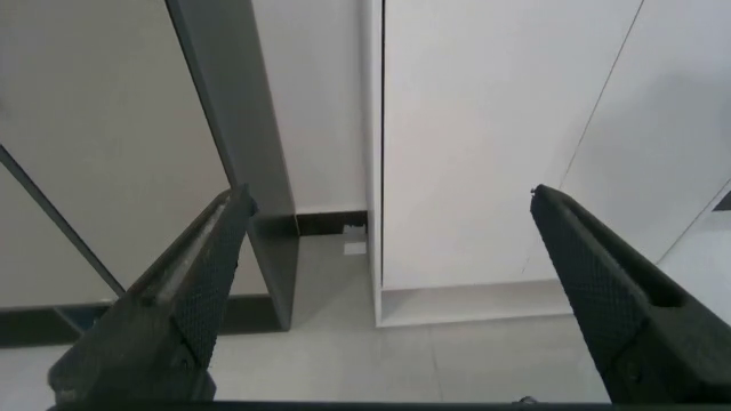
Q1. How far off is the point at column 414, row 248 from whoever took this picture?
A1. 55.9 cm

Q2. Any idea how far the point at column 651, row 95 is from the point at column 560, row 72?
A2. 11.8 cm

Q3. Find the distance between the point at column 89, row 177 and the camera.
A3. 42.5 cm

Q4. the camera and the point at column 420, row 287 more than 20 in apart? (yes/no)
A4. yes

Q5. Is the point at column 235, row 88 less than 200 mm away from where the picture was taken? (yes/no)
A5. no

